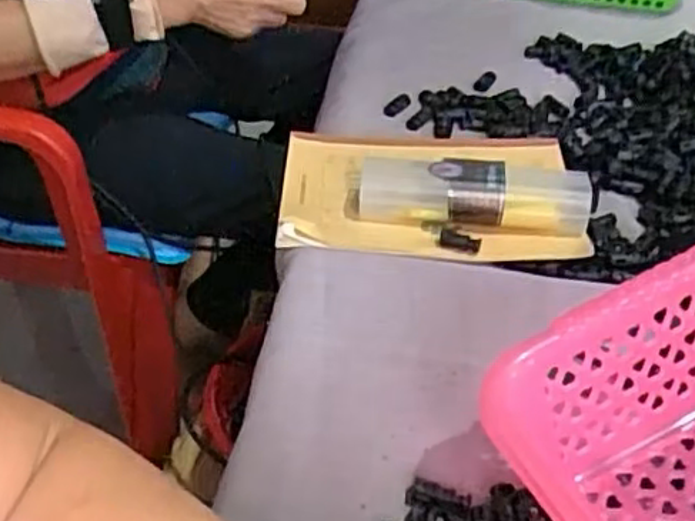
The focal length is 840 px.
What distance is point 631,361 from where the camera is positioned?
393 mm

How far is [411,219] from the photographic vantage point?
22.77 inches

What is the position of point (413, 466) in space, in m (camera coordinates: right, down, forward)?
(0.032, 0.102, 0.418)

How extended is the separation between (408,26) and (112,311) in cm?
43.5

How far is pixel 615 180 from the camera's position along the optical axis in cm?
63.8

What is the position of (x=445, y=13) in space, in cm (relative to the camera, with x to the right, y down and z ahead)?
(10.8, -27.2, 92.0)

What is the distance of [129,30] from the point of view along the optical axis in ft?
2.49

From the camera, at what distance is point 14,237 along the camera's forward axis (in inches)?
33.94

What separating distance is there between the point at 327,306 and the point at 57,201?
14.92 inches

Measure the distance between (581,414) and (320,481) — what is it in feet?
0.42

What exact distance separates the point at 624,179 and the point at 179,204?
448mm

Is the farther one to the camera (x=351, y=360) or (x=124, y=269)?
(x=124, y=269)

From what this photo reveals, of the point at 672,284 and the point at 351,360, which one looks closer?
the point at 672,284

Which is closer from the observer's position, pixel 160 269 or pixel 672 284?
pixel 672 284

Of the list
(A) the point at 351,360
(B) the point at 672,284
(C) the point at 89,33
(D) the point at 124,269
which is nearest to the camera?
(B) the point at 672,284

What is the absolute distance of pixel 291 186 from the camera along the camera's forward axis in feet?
1.98

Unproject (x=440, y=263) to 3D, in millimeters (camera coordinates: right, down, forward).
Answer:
(60, 1, 544)

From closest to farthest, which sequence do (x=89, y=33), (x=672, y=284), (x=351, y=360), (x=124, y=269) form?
1. (x=672, y=284)
2. (x=351, y=360)
3. (x=89, y=33)
4. (x=124, y=269)

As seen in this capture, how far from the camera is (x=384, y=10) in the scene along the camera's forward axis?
3.009 feet

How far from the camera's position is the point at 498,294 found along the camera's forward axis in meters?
0.52

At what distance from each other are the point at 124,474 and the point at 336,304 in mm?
194

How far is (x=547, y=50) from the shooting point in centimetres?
82.4

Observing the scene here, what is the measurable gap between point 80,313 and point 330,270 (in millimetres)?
439
